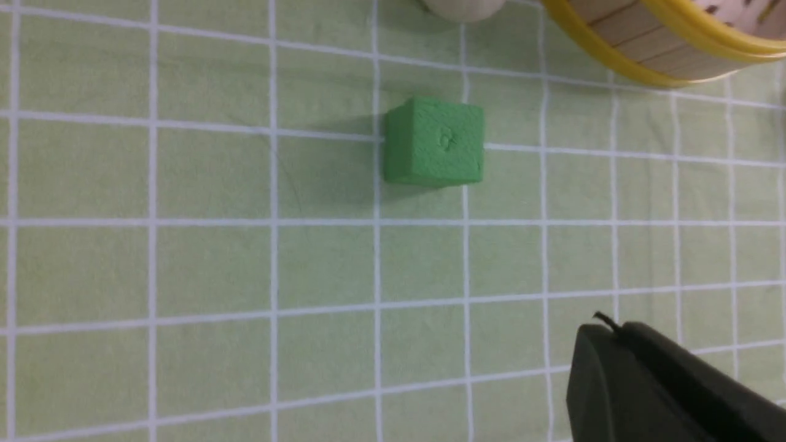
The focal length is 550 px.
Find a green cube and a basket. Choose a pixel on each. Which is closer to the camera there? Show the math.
Green cube: at (432, 126), depth: about 23.6 cm
Basket: at (672, 43), depth: about 28.0 cm
Comparison: 23.6 < 28.0
Closer to the camera: green cube
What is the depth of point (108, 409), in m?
0.214
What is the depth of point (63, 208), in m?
0.212
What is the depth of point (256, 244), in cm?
23.8
